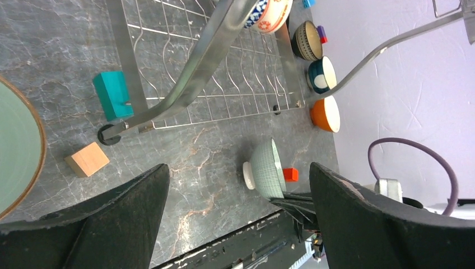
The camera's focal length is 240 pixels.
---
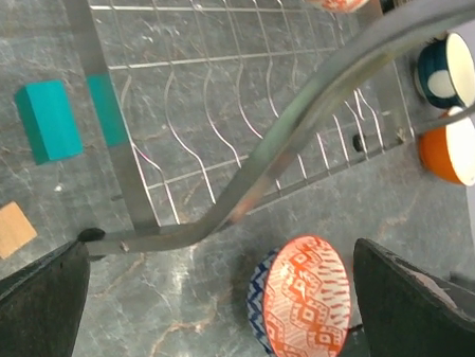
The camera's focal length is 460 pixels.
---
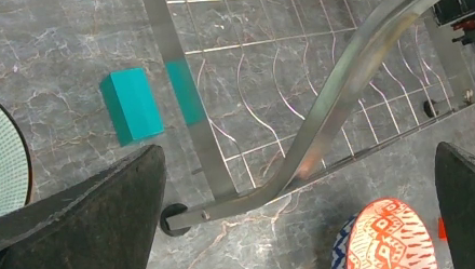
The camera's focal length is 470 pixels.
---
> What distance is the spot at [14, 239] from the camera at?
approx. 85 mm
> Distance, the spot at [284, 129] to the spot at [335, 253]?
approx. 121 mm
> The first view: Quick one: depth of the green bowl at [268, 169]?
approx. 368 mm
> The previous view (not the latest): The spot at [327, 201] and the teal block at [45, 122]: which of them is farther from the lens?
the spot at [327, 201]
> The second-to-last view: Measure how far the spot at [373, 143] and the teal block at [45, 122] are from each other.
approx. 445 mm
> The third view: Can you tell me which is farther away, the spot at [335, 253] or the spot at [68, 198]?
the spot at [335, 253]
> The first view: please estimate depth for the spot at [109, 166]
approx. 267 mm
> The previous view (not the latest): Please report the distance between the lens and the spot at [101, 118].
approx. 286 mm
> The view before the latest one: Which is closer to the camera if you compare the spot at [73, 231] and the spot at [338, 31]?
the spot at [73, 231]
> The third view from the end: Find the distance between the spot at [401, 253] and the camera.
approx. 63 mm
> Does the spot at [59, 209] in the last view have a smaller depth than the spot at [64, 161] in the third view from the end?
yep
